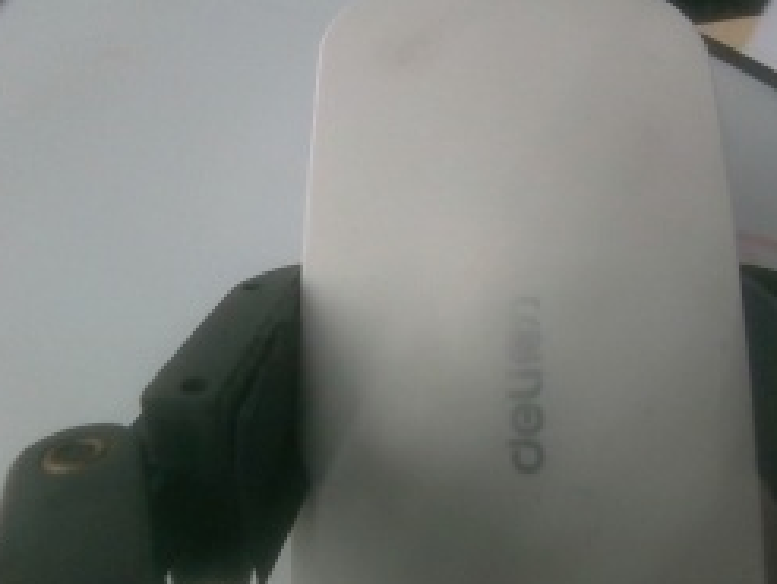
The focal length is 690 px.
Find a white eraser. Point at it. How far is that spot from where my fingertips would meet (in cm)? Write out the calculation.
Where the fingertips would meet: pixel (510, 317), depth: about 11.4 cm
White eraser: pixel (529, 516), depth: about 8.6 cm
Ahead = object depth - fingertip depth = 8.6 - 11.4 = -2.8 cm
Right of the fingertips: about 0.0 cm
Down from the fingertips: about 2.3 cm
Distance = sqrt(ahead^2 + right^2 + down^2) = sqrt((-2.8)^2 + 0.0^2 + 2.3^2) = 3.6 cm
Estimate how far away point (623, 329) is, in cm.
9.1
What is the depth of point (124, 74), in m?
0.14
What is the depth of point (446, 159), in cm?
9.8
